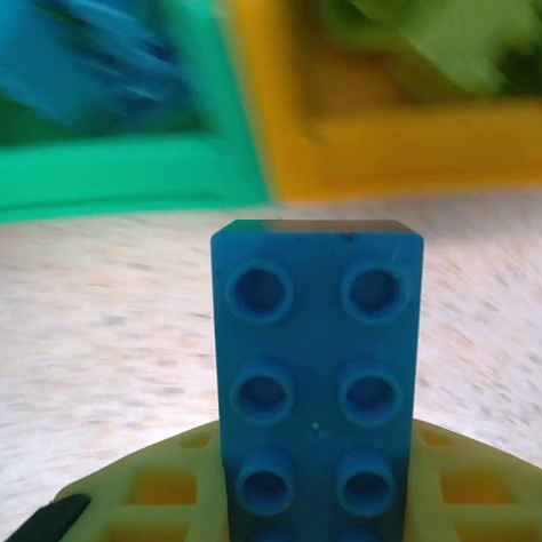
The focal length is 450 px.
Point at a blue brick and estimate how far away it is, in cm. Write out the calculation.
Pixel: (316, 297)
Endpoints: (218, 384), (413, 384)
Span in pixels = 413 − 218 = 195 px
Physical span ≈ 3.1 cm
Depth = focal length × physical span ÷ span in pixels = 450 × 3.1 ÷ 195 = 7.2 cm
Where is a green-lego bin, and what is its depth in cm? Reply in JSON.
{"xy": [16, 166], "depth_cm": 14.1}
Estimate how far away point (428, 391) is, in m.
0.17
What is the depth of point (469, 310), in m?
0.17
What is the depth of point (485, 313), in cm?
16.6
